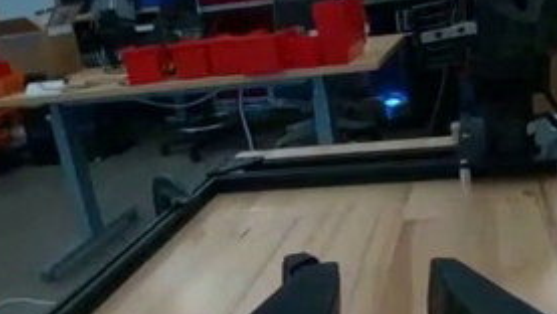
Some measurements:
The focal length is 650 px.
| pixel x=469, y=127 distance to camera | 0.78 metres |
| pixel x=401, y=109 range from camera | 3.32 metres |
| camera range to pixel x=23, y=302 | 2.74 metres |
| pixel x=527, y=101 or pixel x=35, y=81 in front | pixel x=527, y=101 |
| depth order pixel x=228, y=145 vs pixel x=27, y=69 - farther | pixel x=228, y=145 |
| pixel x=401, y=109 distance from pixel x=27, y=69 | 1.80 metres |
